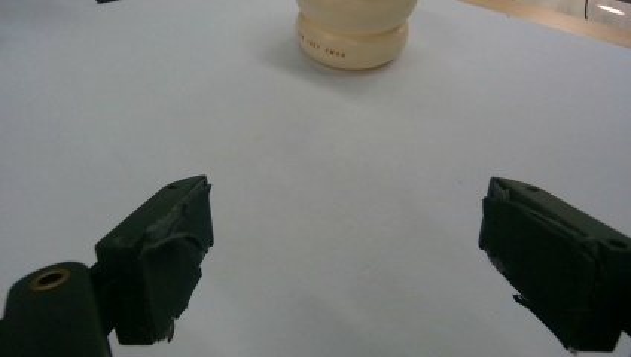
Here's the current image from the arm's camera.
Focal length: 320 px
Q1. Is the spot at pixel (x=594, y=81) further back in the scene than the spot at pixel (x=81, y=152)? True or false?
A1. True.

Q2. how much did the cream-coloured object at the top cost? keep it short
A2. can't tell from the photo

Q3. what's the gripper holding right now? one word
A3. nothing

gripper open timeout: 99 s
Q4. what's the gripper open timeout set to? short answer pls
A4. 99 s

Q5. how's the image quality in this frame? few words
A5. a bit soft and grainy

